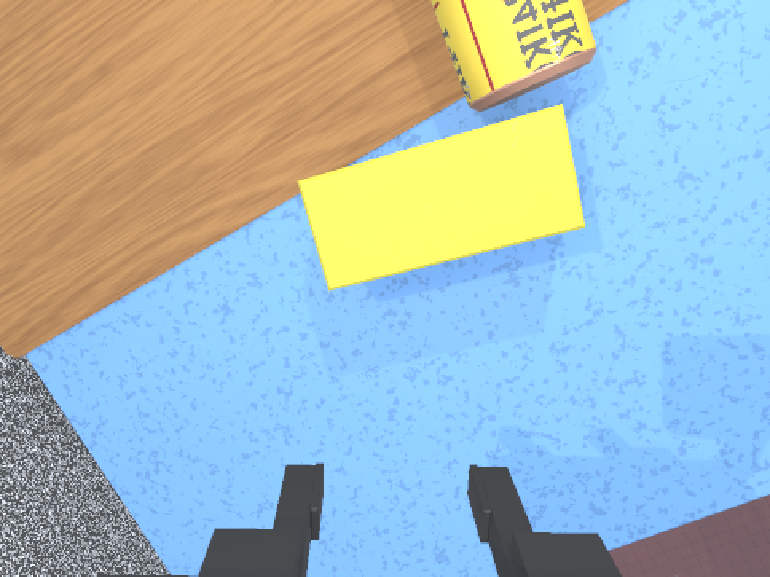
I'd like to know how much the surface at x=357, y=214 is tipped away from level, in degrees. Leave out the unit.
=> 0
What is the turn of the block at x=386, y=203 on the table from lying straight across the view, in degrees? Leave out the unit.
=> 15
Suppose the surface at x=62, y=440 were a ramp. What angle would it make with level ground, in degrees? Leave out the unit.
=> 90
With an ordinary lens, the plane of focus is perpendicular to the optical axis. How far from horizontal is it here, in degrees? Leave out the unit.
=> 13
